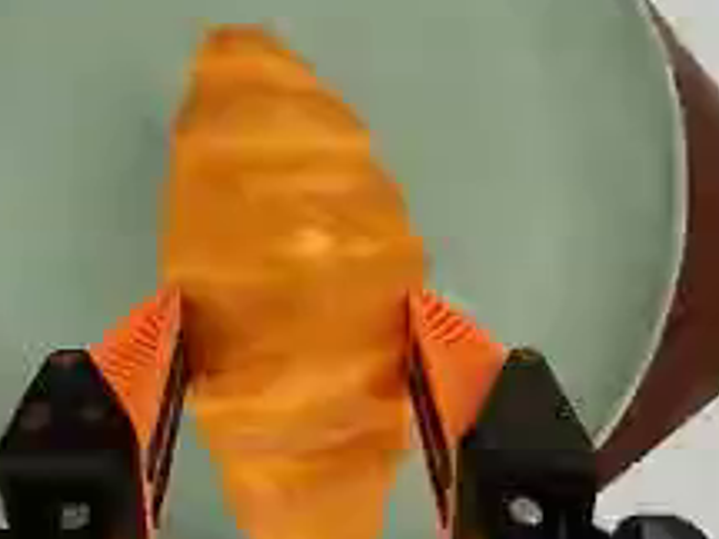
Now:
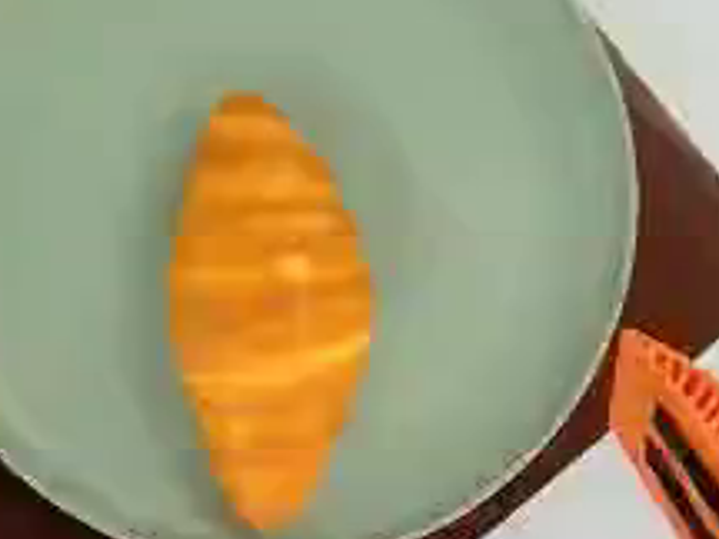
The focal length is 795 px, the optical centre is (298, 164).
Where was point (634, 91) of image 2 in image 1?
[683, 64]
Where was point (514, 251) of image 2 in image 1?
[543, 254]
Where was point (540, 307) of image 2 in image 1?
[573, 319]
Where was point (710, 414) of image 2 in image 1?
moved
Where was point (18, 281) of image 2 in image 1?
out of view
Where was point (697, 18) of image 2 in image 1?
out of view
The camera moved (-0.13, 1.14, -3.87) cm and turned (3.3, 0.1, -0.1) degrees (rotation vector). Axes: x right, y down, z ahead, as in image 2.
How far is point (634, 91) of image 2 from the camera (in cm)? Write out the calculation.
Same point in image 1: (683, 64)
Lens distortion: small
With the camera's turn undone = (683, 64) rotated by (-3.3, -0.1, 0.1) degrees = (679, 111)
Parallax in x = 679 - 634 = 45 px
Pixels from centre = 679 - 298 = 381 px
Depth = (focal length * move right - pixels from centre * move ahead) / parallax = (795 * (-0.13) - 381 * (-3.87)) / 45 = (-103.35 - (-1474.47)) / 45 = 1371.12 / 45 = 30.5 cm
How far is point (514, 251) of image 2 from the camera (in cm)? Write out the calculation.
Same point in image 1: (543, 254)
Lens distortion: small
With the camera's turn undone = (543, 254) rotated by (-3.3, -0.1, 0.1) degrees = (543, 301)
Parallax in y = 301 - 251 = 50 px
Pixels from centre = 301 - 164 = 137 px
Depth = (focal length * move down - pixels from centre * move ahead) / parallax = (795 * 1.14 - 137 * (-3.87)) / 50 = (906.3 - (-530.19)) / 50 = 1436.49 / 50 = 28.7 cm
